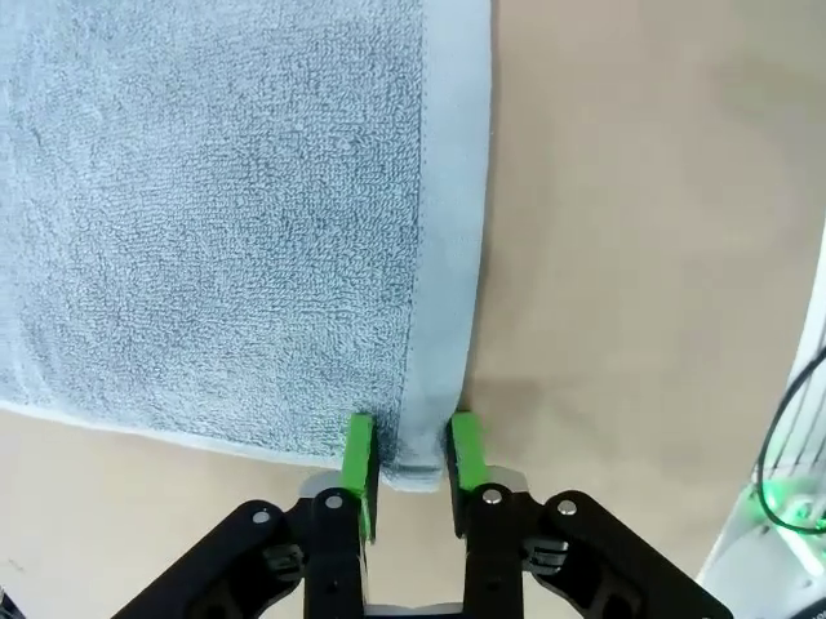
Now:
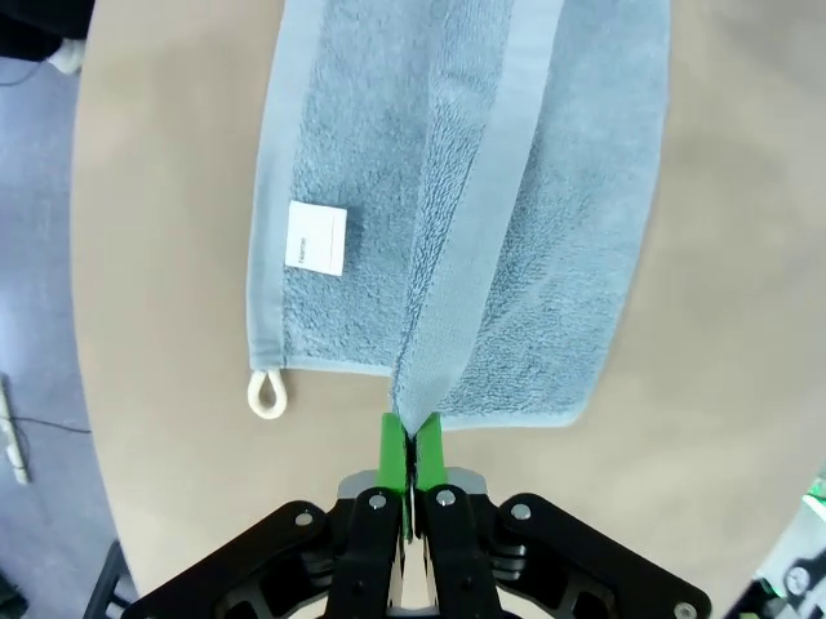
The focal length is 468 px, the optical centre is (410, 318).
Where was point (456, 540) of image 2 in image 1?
on the gripper
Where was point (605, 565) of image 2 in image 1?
on the gripper
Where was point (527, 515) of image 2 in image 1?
on the gripper
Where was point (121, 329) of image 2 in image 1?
out of view
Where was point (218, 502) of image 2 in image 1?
out of view
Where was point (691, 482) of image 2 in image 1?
hidden
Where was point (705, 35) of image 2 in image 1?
out of view
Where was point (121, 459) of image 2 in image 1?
out of view
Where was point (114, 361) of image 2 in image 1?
out of view
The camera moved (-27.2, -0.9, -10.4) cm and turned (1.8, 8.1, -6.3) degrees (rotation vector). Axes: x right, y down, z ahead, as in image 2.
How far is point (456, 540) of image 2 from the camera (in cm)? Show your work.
Match in image 1: it moves with the camera, so can't triangulate
Depth by eye ≈ 8.8 cm
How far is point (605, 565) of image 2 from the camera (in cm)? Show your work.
Match in image 1: it moves with the camera, so can't triangulate
Depth by eye ≈ 8.0 cm
